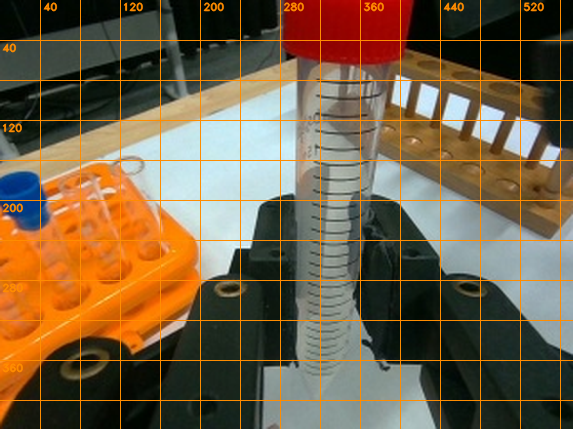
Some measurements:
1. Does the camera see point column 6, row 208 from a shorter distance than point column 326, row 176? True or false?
false
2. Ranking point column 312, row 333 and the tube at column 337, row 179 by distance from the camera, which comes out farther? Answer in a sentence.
Checking point column 312, row 333 against the tube at column 337, row 179, the farther from the camera turns out to be point column 312, row 333.
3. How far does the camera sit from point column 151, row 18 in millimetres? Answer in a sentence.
In this image, the depth of point column 151, row 18 is roughly 1600 mm.
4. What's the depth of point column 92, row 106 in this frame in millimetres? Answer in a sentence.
From where the picture was taken, point column 92, row 106 is about 1817 mm away.
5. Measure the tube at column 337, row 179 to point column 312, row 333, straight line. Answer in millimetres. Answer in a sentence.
The distance from the tube at column 337, row 179 to point column 312, row 333 is 47 mm.
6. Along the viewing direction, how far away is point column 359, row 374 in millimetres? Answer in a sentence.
From the lens, point column 359, row 374 is about 207 mm away.
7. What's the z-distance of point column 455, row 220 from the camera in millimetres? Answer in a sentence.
Along the camera's viewing axis, point column 455, row 220 is 296 mm out.
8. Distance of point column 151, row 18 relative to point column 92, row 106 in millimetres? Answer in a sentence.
Measured in 3D, the distance from point column 92, row 106 to point column 151, row 18 is 511 mm.
